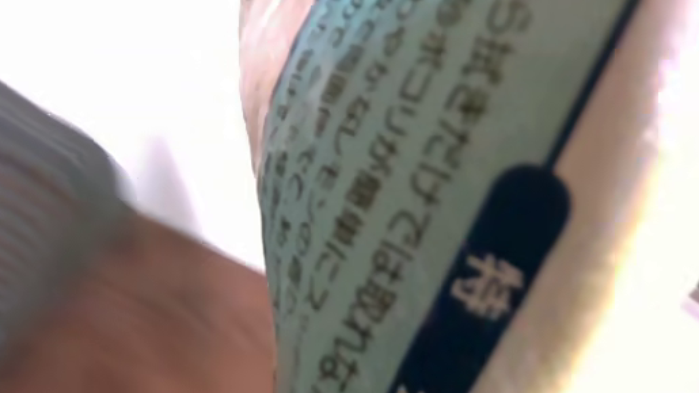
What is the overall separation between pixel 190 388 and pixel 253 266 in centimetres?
21.4

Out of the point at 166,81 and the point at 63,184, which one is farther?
the point at 63,184

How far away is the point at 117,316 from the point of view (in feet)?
1.744

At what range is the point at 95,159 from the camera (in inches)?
23.79

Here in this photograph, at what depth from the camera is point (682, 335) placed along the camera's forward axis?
2.594ft

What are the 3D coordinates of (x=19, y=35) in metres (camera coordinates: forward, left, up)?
(0.501, 0.370, 0.181)

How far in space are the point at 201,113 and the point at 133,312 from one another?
262mm

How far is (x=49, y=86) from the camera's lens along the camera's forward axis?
538mm

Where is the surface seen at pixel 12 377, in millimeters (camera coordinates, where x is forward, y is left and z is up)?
(437, 336, -181)

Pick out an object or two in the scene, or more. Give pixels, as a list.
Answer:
- packet (463, 166)

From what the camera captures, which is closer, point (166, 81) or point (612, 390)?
point (166, 81)

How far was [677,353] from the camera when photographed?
82.8 centimetres

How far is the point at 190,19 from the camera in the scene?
0.478 m

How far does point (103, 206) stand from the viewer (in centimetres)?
61.2

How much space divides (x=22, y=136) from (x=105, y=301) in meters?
0.239

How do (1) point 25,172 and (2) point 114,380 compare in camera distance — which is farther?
(1) point 25,172

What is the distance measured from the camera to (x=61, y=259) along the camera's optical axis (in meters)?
0.535

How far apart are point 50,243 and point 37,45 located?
9.13 inches
